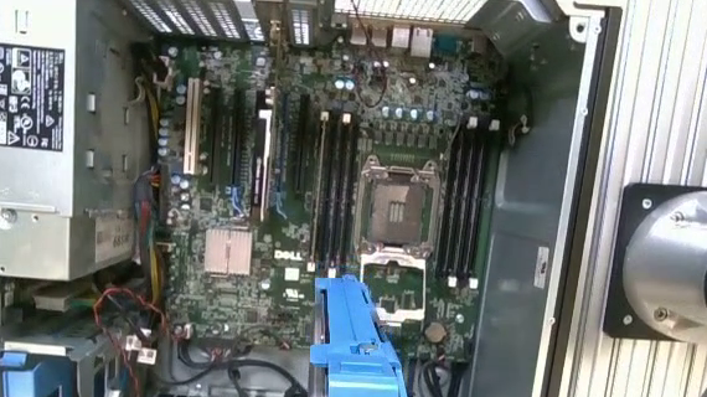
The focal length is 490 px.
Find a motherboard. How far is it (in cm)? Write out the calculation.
Pixel: (339, 159)
Edge pixels: (164, 182), (491, 200)
Span in the image = √((491 − 164)² + (200 − 182)²) = 327 px
Physical span ≈ 31.5 cm
Depth = focal length × physical span ÷ span in the image = 490 × 31.5 ÷ 327 = 47.2 cm
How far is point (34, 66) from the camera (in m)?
0.314
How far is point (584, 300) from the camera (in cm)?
52.2
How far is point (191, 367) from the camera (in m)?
0.497
